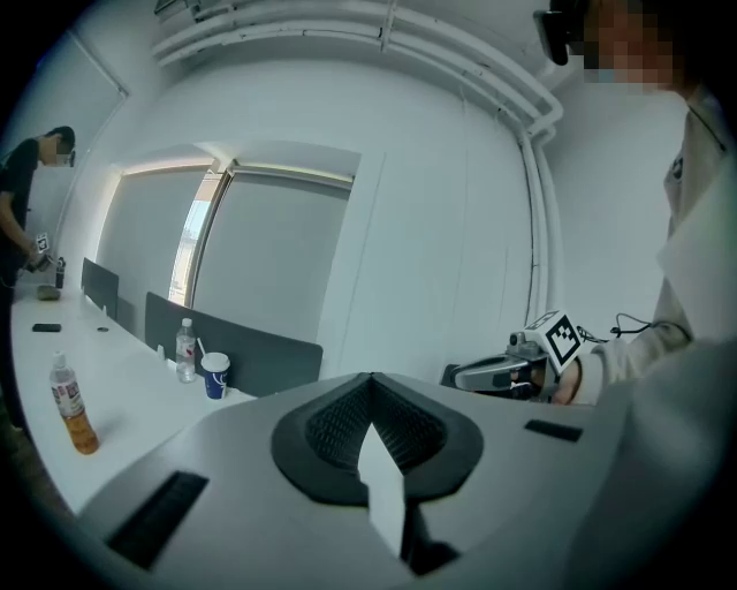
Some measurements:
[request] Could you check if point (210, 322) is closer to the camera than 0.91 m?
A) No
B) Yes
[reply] B
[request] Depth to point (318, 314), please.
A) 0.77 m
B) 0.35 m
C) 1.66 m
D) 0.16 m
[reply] A
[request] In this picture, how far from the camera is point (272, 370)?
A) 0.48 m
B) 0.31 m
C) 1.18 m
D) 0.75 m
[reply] A
